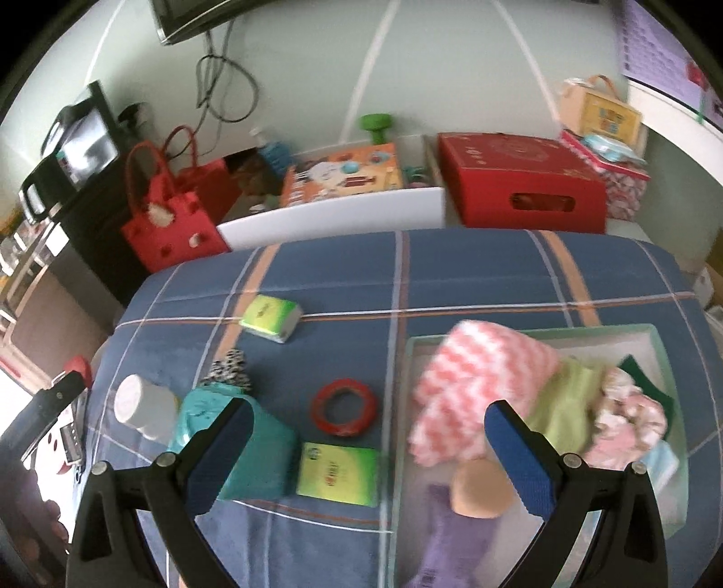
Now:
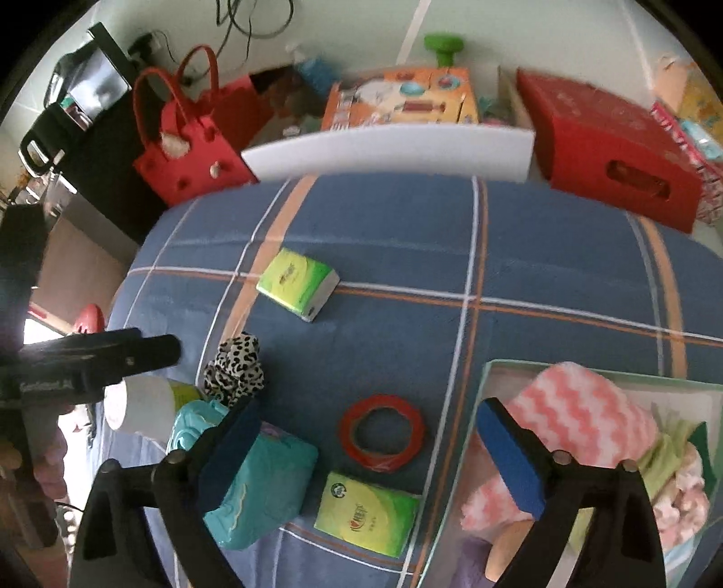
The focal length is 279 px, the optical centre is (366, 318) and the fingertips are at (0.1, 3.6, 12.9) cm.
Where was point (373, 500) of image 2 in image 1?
[343, 456]
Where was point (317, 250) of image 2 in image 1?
[285, 295]
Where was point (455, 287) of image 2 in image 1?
[387, 306]
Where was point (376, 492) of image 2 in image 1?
[345, 450]
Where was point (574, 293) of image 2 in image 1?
[483, 293]
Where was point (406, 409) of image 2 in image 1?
[359, 388]
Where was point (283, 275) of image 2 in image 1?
[260, 311]
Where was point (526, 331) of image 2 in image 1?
[445, 324]
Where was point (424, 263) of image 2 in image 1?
[363, 293]
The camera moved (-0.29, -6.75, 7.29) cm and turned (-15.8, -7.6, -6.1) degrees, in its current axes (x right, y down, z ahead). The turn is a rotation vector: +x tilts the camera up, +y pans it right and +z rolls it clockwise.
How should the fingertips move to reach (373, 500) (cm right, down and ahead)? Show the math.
Match in image 1: (343, 456)
Lens distortion: too large to triangulate
Depth by eye ≈ 15.0 cm
Right of the camera ≈ 0.5 cm
Down from the camera ≈ 11.5 cm
From the fingertips = (right, down, depth) - fingertips = (0.5, 11.5, 15.0) - (0.1, 3.6, 12.9) = (0.4, 7.9, 2.1) cm
Is that point where the fingertips would close? no
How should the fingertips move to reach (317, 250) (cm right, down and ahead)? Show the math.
Match in image 1: (285, 295)
Lens distortion: small
Corrected for the turn = (285, 295) rotated by (15.8, 7.6, 6.1) degrees = (327, 208)
Shift in y = 208 - 250 = -42 px
Pixels from centre = 208 - 318 = -110 px
Depth = (focal length × move down - pixels from centre × move ahead) / shift = (279 × (-6.75) - (-110) × 7.29) / (-42) = (-1883.25 - (-801.9)) / (-42) = -1081.35 / (-42) = 25.7 cm
Right of the camera ≈ -4.6 cm
Down from the camera ≈ -6.5 cm
From the fingertips = (right, down, depth) - fingertips = (-4.6, -6.5, 25.7) - (0.1, 3.6, 12.9) = (-4.7, -10.1, 12.8) cm
Is that point where the fingertips would close? no
